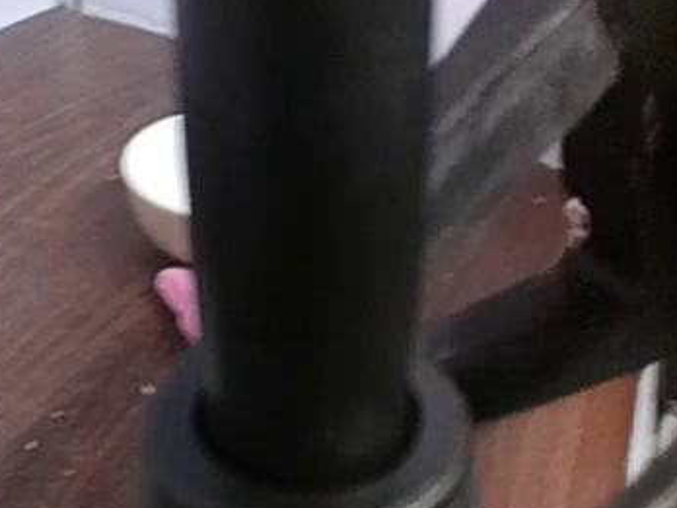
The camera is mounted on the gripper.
- closer to camera: the point at (22, 448) or the point at (530, 433)?
= point at (22, 448)
- farther from camera: the point at (514, 78) than the point at (2, 320)?
= no
- How much distance separates the camera from the point at (63, 302) (mm)? Just the number.
= 353
- What's the z-distance of the point at (90, 162) from the camera (mm)? Just the number.
= 466
- What distance separates the point at (662, 440) from the camera (mm)? Just the number.
= 345
- Now find how far the point at (514, 78) is from the point at (90, 162). Measure in mm. Just the number.
= 450
- What's the straight distance from the point at (63, 302) over to the point at (22, 448) (mm)? Just the number.
= 101
